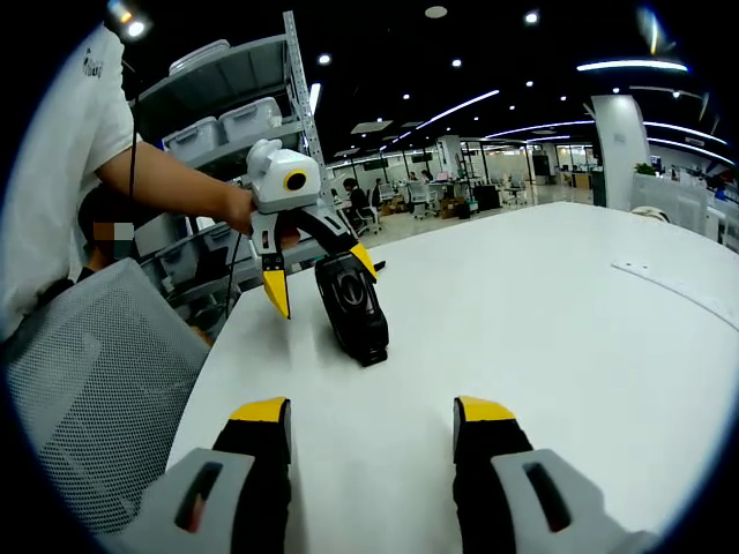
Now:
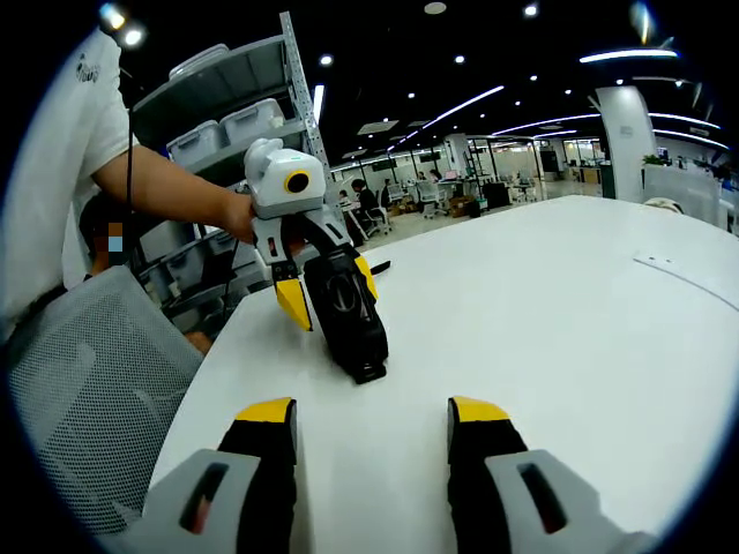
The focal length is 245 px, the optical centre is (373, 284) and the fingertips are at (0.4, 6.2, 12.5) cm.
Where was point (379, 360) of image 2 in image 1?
[383, 347]
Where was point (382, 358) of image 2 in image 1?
[384, 345]
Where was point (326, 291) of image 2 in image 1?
[337, 286]
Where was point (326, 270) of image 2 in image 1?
[335, 268]
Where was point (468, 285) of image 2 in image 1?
[459, 284]
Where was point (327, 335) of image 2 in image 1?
[335, 326]
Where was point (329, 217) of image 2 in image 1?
[326, 211]
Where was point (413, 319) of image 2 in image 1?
[410, 314]
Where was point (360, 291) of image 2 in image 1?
[367, 287]
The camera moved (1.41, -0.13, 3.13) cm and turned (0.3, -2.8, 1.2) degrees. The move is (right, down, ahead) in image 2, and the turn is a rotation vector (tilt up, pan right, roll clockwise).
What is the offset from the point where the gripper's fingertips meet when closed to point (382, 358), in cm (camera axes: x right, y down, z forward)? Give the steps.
In image 1: (384, 345)
Lens distortion: small
Corrected for the turn = (384, 345) rotated by (-0.3, 2.8, -1.2) degrees = (397, 346)
Parallax in x = 397 - 382 = 15 px
Pixels from centre = 397 - 373 = 24 px
Depth = (focal length · move right - pixels from centre · move ahead) / parallax = (245 · 1.41 - 24 · 3.13) / 15 = (345.45 - 75.12) / 15 = 270.33 / 15 = 18.0 cm
Right of the camera ≈ 0.7 cm
Down from the camera ≈ 5.6 cm
From the fingertips = (right, down, depth) - fingertips = (0.7, 5.6, 18.0) - (0.4, 6.2, 12.5) = (0.3, -0.6, 5.5) cm
Is that point where the fingertips would close? no
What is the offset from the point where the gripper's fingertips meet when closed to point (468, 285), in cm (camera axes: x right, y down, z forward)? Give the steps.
In image 1: (459, 284)
Lens distortion: small
Corrected for the turn = (459, 284) rotated by (-0.3, 2.8, -1.2) degrees = (473, 283)
Parallax in x = 473 - 468 = 5 px, too small to triangulate
Depth ≈ 26.5 cm
Right of the camera ≈ 10.8 cm
Down from the camera ≈ 0.1 cm
From the fingertips = (right, down, depth) - fingertips = (10.8, 0.1, 26.5) - (0.4, 6.2, 12.5) = (10.4, -6.1, 14.0) cm
Is that point where the fingertips would close? no
